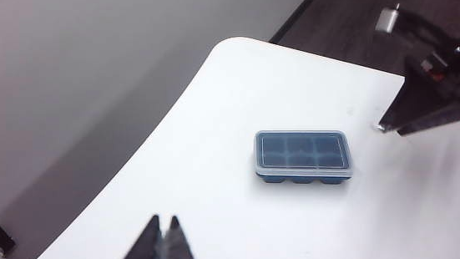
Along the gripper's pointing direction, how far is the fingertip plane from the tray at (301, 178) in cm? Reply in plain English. For the fingertips to be even with the tray at (301, 178), the arm must advance 27.5 cm.
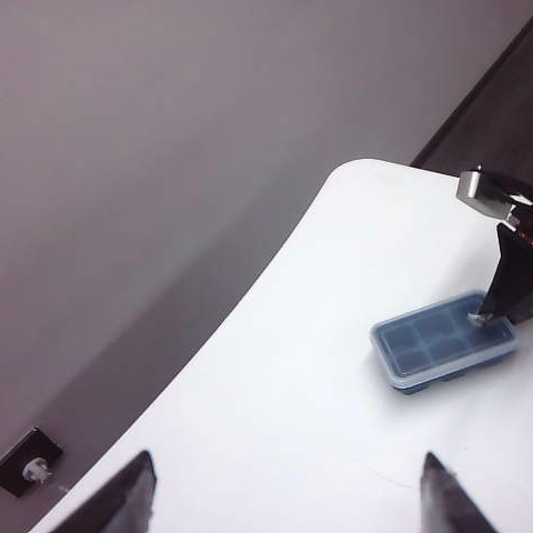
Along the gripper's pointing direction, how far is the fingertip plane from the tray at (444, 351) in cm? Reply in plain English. For the fingertips to be even with the tray, the arm must advance 27.6 cm.
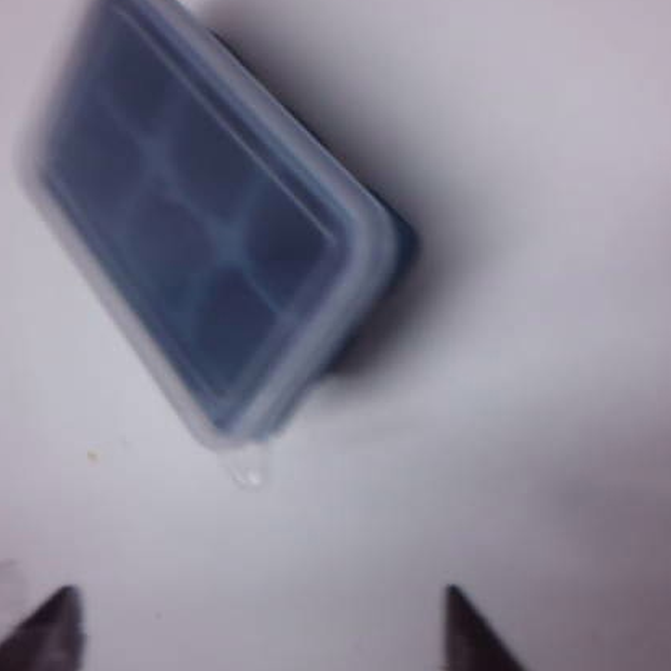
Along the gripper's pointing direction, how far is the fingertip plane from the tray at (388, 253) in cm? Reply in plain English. For the fingertips to be even with the tray, the arm must advance 6.5 cm.
